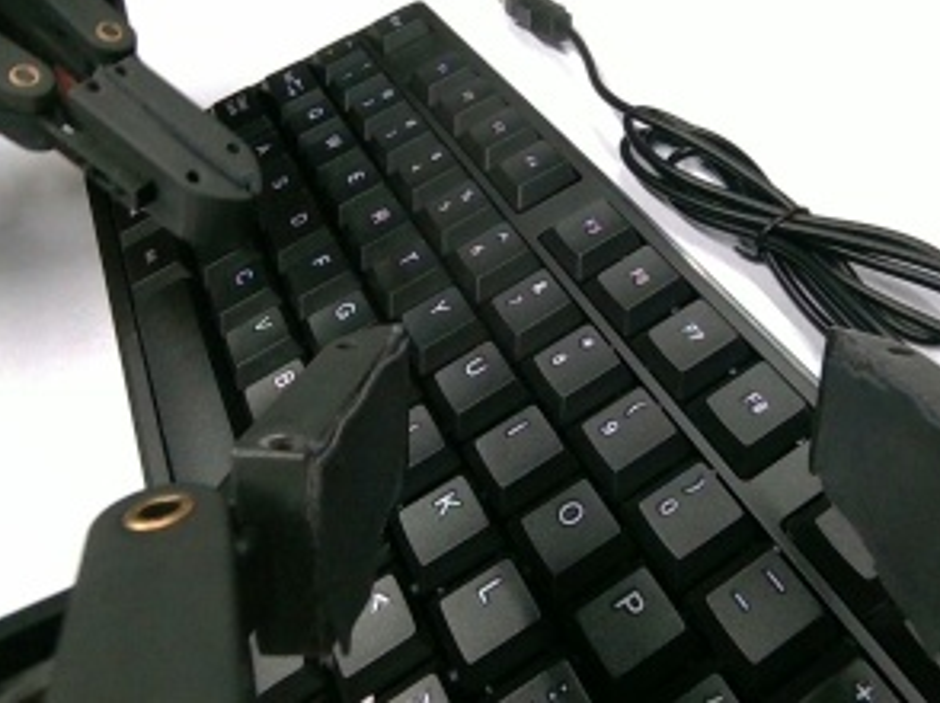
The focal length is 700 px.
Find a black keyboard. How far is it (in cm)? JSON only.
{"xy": [631, 560], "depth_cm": 11.9}
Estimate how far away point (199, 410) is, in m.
0.157
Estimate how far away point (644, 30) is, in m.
0.240
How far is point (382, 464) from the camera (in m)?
0.084
